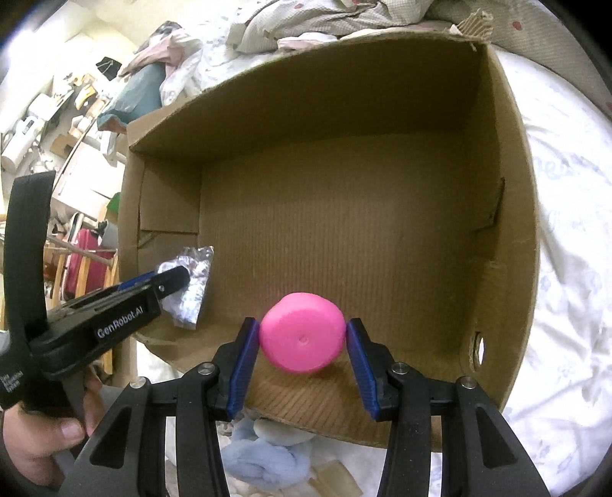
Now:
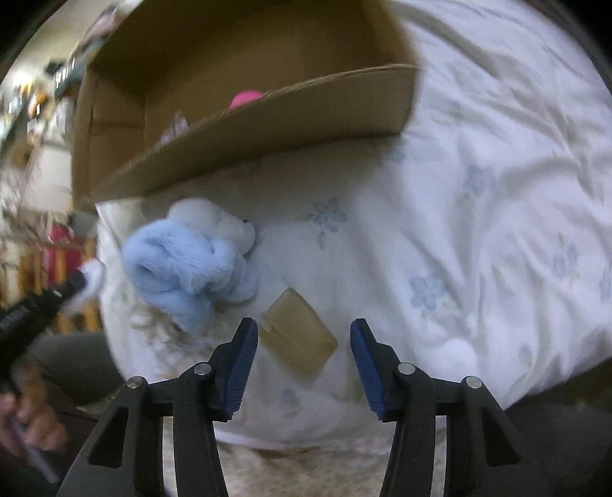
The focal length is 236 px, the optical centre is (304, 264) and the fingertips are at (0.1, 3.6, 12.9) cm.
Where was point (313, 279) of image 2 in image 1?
[356, 457]
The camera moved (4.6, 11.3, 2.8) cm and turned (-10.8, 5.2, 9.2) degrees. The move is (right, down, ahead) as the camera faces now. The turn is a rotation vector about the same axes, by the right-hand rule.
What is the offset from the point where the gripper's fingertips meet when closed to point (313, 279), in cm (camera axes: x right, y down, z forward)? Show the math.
In image 1: (356, 457)
Lens distortion: too large to triangulate
Depth by eye ≈ 14.4 cm
Right of the camera = (x − centre x) × depth / focal length = (313 − 304) × 14.4 / 236 = 0.5 cm
Down from the camera = (y − centre y) × depth / focal length = (279 − 264) × 14.4 / 236 = 0.9 cm
Offset = (right, down, depth) − fingertips = (0.5, 0.9, 14.4) − (0.1, 3.6, 12.9) = (0.4, -2.7, 1.5) cm
Between the fingers? no
